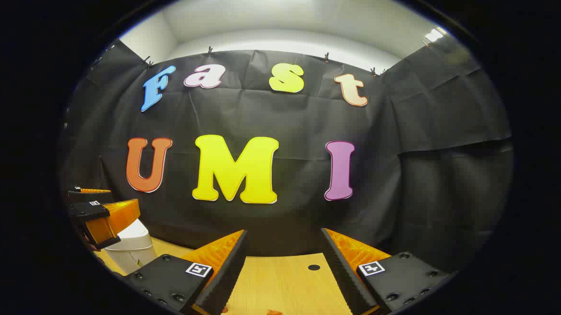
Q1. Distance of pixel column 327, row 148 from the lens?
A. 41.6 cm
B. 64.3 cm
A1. B.

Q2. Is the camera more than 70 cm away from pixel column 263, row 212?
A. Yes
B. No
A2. B.

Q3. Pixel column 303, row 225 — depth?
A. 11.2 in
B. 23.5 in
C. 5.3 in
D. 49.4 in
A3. B.

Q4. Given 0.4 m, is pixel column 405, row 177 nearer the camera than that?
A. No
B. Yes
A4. A.

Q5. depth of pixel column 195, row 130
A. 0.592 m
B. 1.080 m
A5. A.

